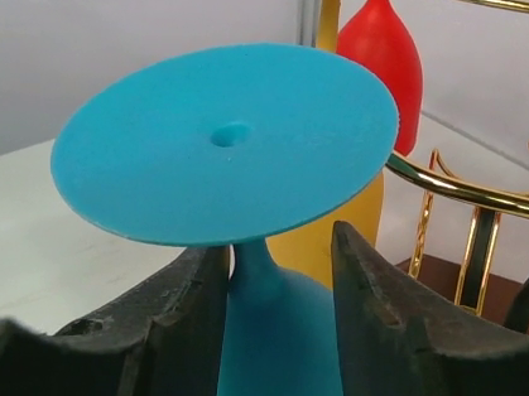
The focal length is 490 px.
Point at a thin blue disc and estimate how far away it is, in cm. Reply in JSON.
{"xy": [225, 145], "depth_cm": 11.4}
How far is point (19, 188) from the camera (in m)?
0.501
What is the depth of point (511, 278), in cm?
43.1
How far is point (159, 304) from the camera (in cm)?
8.5
